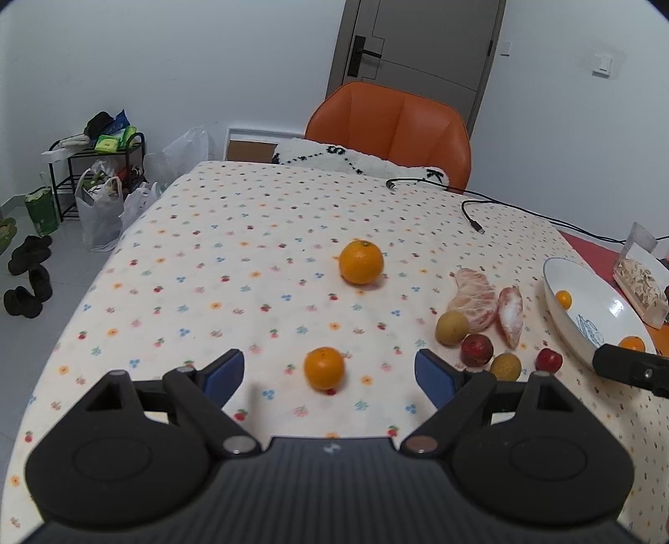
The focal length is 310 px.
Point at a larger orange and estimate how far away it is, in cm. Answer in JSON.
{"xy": [361, 262], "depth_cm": 25.5}
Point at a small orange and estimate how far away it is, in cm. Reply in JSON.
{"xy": [324, 368], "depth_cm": 17.5}
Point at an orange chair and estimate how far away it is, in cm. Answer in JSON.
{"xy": [389, 126], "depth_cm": 83.5}
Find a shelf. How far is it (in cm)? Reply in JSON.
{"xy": [104, 152], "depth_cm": 120.7}
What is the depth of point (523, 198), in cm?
120.1
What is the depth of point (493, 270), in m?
0.34
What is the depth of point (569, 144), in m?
0.89
